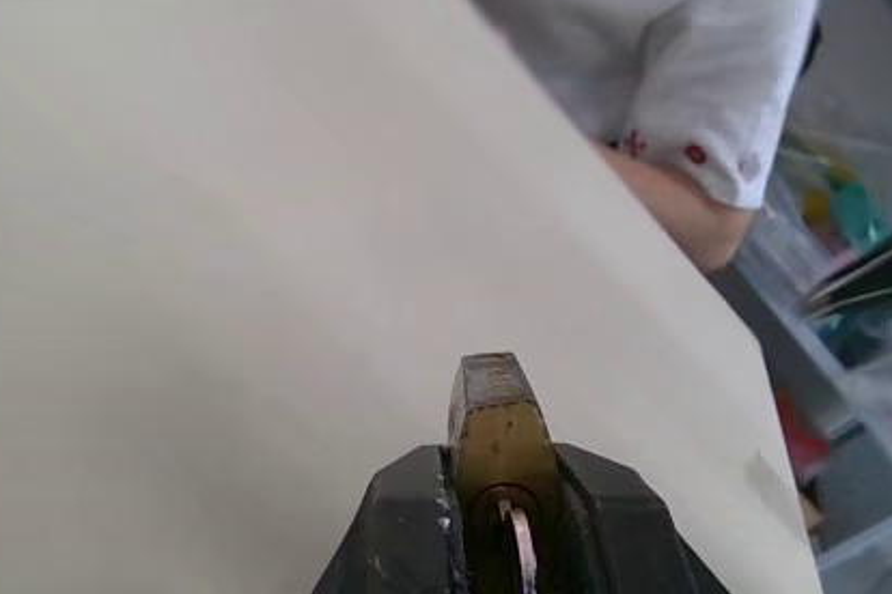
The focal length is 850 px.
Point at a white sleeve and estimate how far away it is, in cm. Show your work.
Position in the image: (725, 54)
Edges: (645, 43), (792, 86)
Size in pixels = √((792 − 645)² + (86 − 43)²) = 153 px
Physical size ≈ 13.0 cm
Distance = focal length × physical size ÷ size in pixels = 850 × 13.0 ÷ 153 = 72.2 cm
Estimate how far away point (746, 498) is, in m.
0.376
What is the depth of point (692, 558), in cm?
7.5
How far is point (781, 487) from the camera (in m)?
0.450
